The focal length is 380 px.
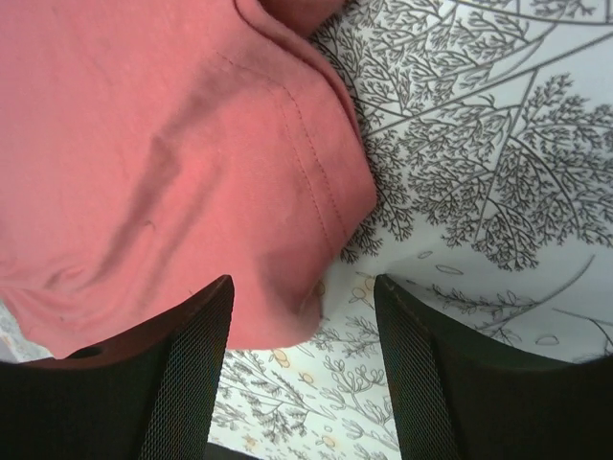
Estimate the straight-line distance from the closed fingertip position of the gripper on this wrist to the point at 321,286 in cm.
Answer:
2.2

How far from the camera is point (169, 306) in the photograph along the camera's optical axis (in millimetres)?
251

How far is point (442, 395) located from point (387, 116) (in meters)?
0.081

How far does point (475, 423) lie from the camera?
2.37 inches

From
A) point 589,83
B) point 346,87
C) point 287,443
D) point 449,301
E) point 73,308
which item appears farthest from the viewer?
point 73,308

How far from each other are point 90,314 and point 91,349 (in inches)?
12.75

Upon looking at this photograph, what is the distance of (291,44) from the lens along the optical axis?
11.3 centimetres

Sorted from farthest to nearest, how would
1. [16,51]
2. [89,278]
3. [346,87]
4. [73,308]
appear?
1. [73,308]
2. [89,278]
3. [16,51]
4. [346,87]

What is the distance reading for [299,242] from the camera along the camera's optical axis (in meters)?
0.154

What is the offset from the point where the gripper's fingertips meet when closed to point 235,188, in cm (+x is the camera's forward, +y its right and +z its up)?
(1.1, -2.9, 3.9)

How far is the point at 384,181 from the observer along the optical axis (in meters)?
0.129

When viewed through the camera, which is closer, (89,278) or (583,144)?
(583,144)

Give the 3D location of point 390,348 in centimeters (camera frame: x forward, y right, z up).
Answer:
(12.0, 2.7, -3.6)

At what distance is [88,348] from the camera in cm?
7.5

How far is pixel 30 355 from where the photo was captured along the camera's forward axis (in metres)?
0.628

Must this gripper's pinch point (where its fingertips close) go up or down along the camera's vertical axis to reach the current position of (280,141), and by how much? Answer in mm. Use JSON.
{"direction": "up", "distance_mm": 52}

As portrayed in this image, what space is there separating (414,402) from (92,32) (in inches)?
7.67

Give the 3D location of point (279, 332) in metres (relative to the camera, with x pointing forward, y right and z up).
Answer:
(0.187, -0.014, -0.049)

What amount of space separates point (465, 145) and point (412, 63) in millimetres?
28

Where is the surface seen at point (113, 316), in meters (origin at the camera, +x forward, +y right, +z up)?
(0.319, -0.165, -0.071)

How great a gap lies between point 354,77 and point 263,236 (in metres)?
0.076

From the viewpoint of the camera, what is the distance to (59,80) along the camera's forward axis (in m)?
0.198

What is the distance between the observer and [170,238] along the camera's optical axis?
0.686 ft

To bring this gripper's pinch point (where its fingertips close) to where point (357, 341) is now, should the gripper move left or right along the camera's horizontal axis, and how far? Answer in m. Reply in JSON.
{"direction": "right", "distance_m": 0.025}

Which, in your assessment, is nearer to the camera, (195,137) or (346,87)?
(346,87)

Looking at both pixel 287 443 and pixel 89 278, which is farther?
pixel 89 278

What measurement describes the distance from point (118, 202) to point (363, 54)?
17.4 cm
